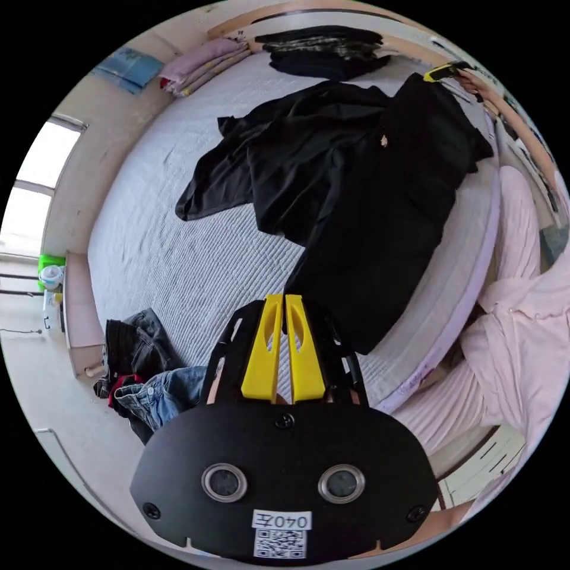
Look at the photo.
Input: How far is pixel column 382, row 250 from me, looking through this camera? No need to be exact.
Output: Pixel column 382, row 250 appears at a camera distance of 22 cm.
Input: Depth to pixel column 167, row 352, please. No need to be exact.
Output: The range from the camera to pixel column 167, row 352 is 36 cm.
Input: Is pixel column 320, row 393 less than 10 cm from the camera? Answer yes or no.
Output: Yes
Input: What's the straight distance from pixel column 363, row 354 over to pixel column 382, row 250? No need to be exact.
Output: Taking depth into account, pixel column 363, row 354 and pixel column 382, row 250 are 17 cm apart.
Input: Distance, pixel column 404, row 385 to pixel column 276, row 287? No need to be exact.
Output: The Euclidean distance from pixel column 404, row 385 to pixel column 276, row 287 measures 29 cm.
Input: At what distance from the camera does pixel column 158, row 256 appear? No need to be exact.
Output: Relative to the camera, pixel column 158, row 256 sits at a depth of 41 cm.
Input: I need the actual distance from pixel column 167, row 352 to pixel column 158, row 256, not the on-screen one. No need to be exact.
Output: The real-world distance between pixel column 167, row 352 and pixel column 158, row 256 is approximately 28 cm.
